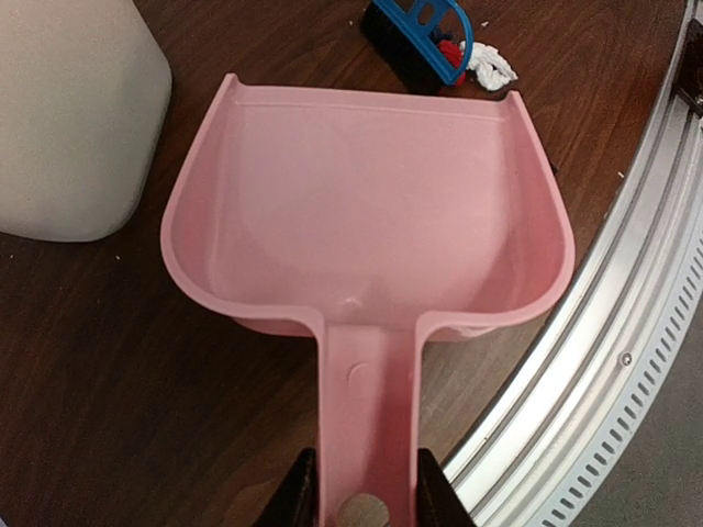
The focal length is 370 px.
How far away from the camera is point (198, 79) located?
0.272m

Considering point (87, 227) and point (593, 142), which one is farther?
point (593, 142)

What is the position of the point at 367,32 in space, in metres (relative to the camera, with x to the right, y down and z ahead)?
(0.006, -0.212, 0.276)

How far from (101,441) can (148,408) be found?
0.212 feet

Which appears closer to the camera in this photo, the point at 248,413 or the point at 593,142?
the point at 248,413

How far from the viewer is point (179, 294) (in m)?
0.248

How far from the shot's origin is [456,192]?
5.71 inches

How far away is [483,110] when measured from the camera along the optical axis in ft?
0.525

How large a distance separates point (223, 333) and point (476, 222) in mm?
186

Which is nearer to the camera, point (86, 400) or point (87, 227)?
point (87, 227)

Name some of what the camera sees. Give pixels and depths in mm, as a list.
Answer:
- brush (423, 33): 236 mm
- cream bin (66, 111): 145 mm
- pink dustpan (361, 220): 140 mm

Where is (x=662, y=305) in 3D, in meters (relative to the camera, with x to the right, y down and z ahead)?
(0.256, 0.026, 0.240)

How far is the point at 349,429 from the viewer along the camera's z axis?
8.4 centimetres

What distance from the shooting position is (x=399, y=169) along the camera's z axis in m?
0.148

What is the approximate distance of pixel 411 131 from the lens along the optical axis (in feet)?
0.508

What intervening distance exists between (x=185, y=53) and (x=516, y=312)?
35.1 centimetres

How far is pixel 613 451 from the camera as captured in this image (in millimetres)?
225

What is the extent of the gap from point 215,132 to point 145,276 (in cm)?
16.2
